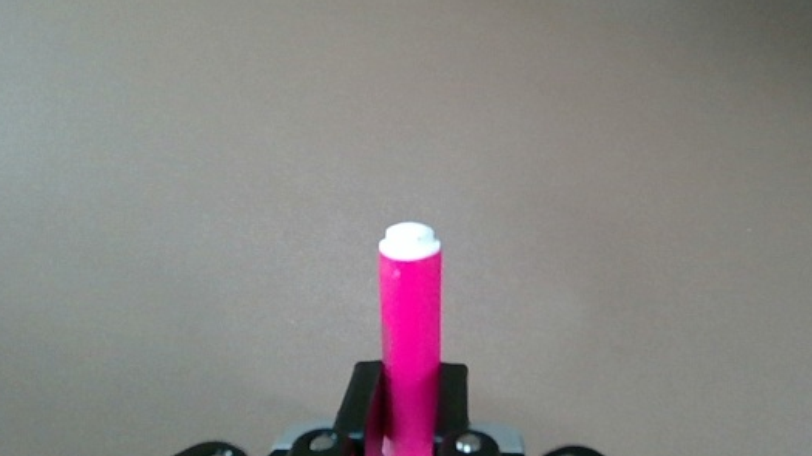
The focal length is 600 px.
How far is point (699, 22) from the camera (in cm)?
35.7
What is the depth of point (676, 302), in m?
0.296
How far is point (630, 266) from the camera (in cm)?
30.3
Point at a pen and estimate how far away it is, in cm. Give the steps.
Pixel: (410, 337)
Endpoints: (385, 387), (436, 387)
Size in the image = 436 - 385 = 51 px
Physical size ≈ 1.2 cm
Depth = focal length × physical size / size in the image = 600 × 1.2 / 51 = 14.1 cm
